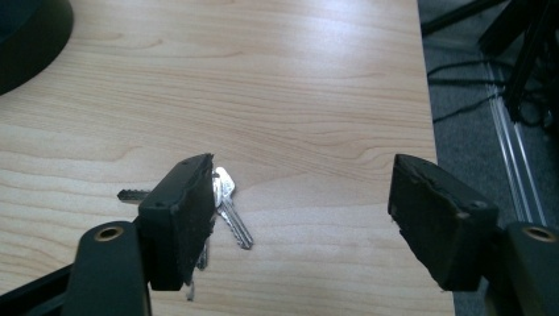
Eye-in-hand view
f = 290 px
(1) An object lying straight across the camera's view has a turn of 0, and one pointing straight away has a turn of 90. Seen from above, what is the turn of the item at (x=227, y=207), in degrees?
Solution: 69
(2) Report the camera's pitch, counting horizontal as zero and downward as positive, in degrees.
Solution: 63
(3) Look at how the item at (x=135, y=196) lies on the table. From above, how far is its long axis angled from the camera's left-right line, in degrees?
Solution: 3
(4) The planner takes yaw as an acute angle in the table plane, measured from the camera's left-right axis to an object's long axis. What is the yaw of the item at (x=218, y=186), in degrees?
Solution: 66
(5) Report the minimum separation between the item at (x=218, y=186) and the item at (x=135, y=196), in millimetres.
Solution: 38
